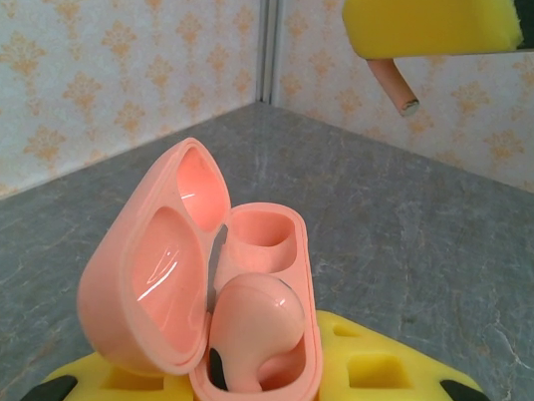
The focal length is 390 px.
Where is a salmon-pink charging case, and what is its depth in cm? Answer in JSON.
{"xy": [266, 233], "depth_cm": 9.9}
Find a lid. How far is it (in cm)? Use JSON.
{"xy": [159, 263], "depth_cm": 6.5}
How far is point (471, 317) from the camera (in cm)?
37.4
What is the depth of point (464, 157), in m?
0.68
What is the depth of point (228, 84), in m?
0.81
